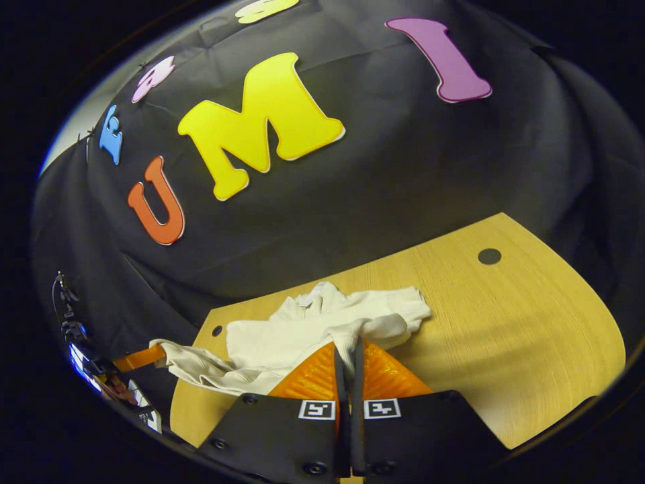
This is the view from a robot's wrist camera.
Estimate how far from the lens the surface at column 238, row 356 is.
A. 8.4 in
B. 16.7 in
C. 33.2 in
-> B. 16.7 in
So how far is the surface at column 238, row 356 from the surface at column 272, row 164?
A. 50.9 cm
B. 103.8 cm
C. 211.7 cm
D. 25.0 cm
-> A. 50.9 cm
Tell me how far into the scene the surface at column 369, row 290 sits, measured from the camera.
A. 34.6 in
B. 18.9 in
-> B. 18.9 in
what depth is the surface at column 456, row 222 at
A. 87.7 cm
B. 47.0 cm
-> B. 47.0 cm
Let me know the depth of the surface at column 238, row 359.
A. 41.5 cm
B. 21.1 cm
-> A. 41.5 cm
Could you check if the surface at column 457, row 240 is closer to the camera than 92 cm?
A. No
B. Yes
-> B. Yes
